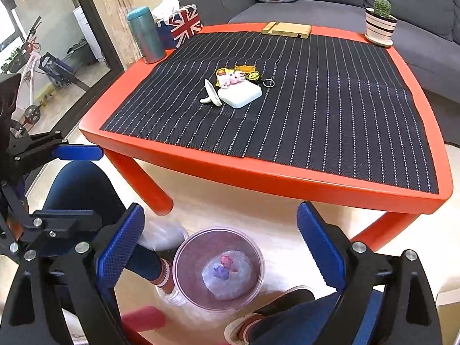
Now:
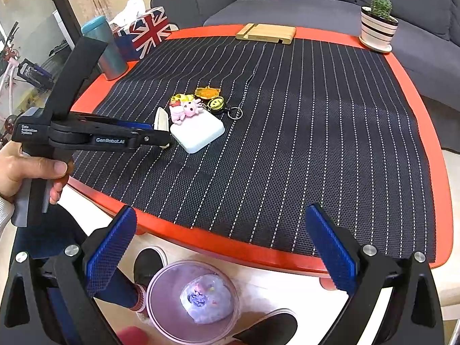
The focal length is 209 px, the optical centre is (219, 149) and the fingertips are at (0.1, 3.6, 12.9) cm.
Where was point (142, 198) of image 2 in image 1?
[197, 140]
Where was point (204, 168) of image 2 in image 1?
[248, 119]
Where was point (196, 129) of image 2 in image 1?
[240, 91]
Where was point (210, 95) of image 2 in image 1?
[247, 70]
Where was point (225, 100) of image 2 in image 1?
[260, 74]
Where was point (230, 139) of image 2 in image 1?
[267, 100]
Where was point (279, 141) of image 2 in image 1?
[304, 103]
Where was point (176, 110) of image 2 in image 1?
[223, 77]
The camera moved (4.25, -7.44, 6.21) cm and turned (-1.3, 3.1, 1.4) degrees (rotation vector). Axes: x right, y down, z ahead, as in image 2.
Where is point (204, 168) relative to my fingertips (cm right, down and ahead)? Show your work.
Match in image 1: (248, 119)
Lens distortion: small
Corrected for the turn = (248, 119) rotated by (1.3, -3.1, -1.4) degrees = (236, 114)
Parallax in y = 114 - 168 = -54 px
Pixels from centre = 114 - 149 = -35 px
Depth = (focal length * move down - pixels from centre * move ahead) / parallax = (209 * (-7.44) - (-35) * 6.21) / (-54) = (-1554.96 - (-217.35)) / (-54) = -1337.61 / (-54) = 24.8 cm
Right of the camera = (x - centre x) * depth / focal length = (204 - 219) * 24.8 / 209 = -1.8 cm
Down from the camera = (y - centre y) * depth / focal length = (168 - 149) * 24.8 / 209 = 2.3 cm
From the fingertips = (right, down, depth) - fingertips = (-1.8, 2.3, 24.8) - (0.1, 3.6, 12.9) = (-1.9, -1.3, 11.9) cm
Between the fingers? no
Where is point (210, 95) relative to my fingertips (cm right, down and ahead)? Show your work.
Match in image 1: (247, 70)
Lens distortion: too large to triangulate
Estimated depth: about 29.6 cm
Right of the camera: about -1.3 cm
Down from the camera: about -7.8 cm
From the fingertips = (right, down, depth) - fingertips = (-1.3, -7.8, 29.6) - (0.1, 3.6, 12.9) = (-1.4, -11.4, 16.7) cm
Between the fingers? no
